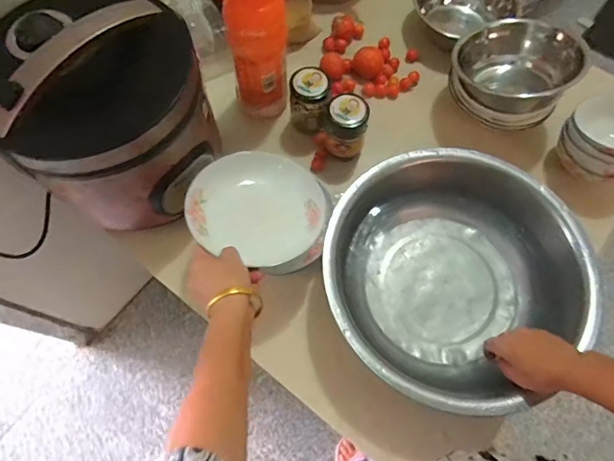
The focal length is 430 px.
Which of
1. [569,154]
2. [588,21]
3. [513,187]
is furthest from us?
[588,21]

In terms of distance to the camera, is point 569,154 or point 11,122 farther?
point 569,154

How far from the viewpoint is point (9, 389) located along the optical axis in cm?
109.9

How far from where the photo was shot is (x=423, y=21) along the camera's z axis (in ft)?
2.503

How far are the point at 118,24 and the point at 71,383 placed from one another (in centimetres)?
96.6

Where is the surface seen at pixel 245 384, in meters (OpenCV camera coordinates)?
(-0.057, 0.141, 0.396)

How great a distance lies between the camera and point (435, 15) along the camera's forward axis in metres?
0.823

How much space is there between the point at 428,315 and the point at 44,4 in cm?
63.5

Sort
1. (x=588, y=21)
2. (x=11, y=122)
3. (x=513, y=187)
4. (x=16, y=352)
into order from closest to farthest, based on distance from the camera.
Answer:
(x=11, y=122) < (x=513, y=187) < (x=16, y=352) < (x=588, y=21)

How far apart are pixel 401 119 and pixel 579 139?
0.888ft

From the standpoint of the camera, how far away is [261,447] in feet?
3.465

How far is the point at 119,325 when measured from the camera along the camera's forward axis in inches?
45.53

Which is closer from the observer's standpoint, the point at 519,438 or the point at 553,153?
the point at 553,153

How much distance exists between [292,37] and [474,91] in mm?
358

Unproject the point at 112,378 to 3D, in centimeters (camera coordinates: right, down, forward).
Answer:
(-50.2, 38.1, 111.8)

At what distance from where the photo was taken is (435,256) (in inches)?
25.16

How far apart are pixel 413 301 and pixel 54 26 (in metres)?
0.575

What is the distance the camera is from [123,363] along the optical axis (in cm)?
113.6

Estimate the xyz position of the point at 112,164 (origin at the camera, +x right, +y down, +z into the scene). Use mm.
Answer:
(-220, -75, 491)

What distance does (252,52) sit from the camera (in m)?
0.604

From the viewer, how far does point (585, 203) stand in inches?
28.48

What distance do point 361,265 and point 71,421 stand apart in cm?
91.0

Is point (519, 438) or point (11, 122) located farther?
point (519, 438)
